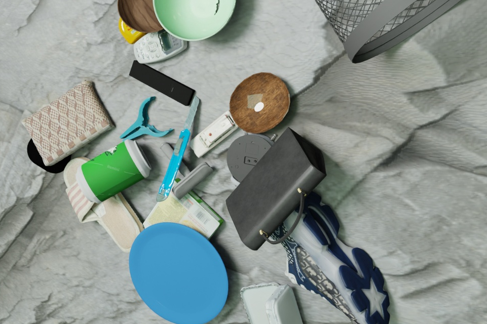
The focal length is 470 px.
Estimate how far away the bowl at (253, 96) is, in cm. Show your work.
Opposite edges: (229, 103), (290, 103)
Real size across the line of sight ≈ 10.9 cm
Size in the image = 290 - 229 = 61 px
Distance = focal length × real size / size in the image = 470 × 10.9 / 61 = 84.0 cm
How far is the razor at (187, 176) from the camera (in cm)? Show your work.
Opposite edges: (160, 146), (211, 173)
Real size across the line of sight ≈ 11.6 cm
Size in the image = √((211 - 160)² + (173 - 146)²) = 58 px
Distance = focal length × real size / size in the image = 470 × 11.6 / 58 = 94.0 cm
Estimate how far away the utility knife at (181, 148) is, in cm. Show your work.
Opposite edges: (198, 98), (159, 201)
Real size across the line of sight ≈ 21.4 cm
Size in the image = √((198 - 159)² + (201 - 98)²) = 110 px
Distance = focal length × real size / size in the image = 470 × 21.4 / 110 = 91.4 cm
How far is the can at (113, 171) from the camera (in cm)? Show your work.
Opposite edges: (80, 188), (143, 153)
Real size across the line of sight ≈ 15.0 cm
Size in the image = √((143 - 80)² + (188 - 153)²) = 72 px
Distance = focal length × real size / size in the image = 470 × 15.0 / 72 = 97.9 cm
